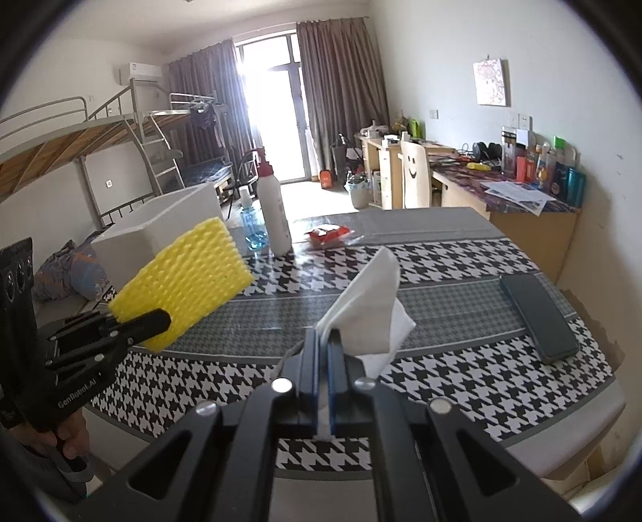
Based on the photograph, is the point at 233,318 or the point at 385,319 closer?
the point at 385,319

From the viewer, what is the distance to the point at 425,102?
1.80 metres

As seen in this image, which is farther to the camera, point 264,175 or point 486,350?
point 264,175

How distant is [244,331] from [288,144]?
3.89 meters

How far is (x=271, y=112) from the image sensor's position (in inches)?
126.27

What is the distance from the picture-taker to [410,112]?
2250 millimetres

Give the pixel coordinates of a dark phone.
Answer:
(538, 317)

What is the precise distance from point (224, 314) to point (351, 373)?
29.9 cm

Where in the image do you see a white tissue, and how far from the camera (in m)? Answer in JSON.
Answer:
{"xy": [369, 305], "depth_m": 0.117}

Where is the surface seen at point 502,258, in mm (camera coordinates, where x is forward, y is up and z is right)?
(357, 27, 329)

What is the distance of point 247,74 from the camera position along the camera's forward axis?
2.80 m

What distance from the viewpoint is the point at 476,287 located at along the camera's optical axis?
0.31 metres

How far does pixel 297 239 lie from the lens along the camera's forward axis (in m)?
0.50

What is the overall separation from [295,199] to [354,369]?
10.537 ft

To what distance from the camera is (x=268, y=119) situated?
3.28 metres

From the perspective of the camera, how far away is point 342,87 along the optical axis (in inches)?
112.74

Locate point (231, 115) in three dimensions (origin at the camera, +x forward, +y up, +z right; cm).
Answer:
(300.4, 239.8, -136.9)

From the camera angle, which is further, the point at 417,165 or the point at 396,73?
the point at 396,73

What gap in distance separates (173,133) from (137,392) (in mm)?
4339

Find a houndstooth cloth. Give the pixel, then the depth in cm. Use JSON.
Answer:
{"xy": [441, 261], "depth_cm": 37.3}
